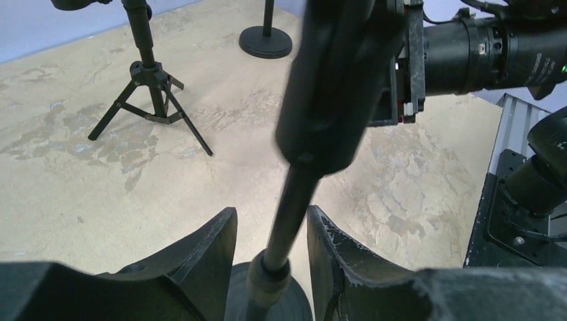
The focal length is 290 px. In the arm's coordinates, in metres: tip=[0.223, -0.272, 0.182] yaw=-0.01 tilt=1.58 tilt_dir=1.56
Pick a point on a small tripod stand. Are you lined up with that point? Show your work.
Small tripod stand: at (148, 73)
Where the gripper would land, going straight down: (258, 310)
Offset right in the image ≈ -0.147 m
Offset up in the image ≈ 0.222 m
Image right, in the arm's axes = (cos(yaw), sin(yaw)) = (cos(-0.01), sin(-0.01)) = (1.000, -0.010)
Image up, in the arm's axes = (-sin(yaw), cos(yaw)) = (0.010, 1.000)
Move = offset right · image right + offset up · image up = -0.147 · (1.000, -0.010) + 0.222 · (0.010, 1.000) = (-0.145, 0.223) m
Target = tip + move = (0.223, -0.272) + (-0.145, 0.223) = (0.078, -0.049) m
Length of the move = √((-0.145)² + 0.223²) = 0.266 m
Lined up (within 0.02 m)? 0.266 ≥ 0.02, so no
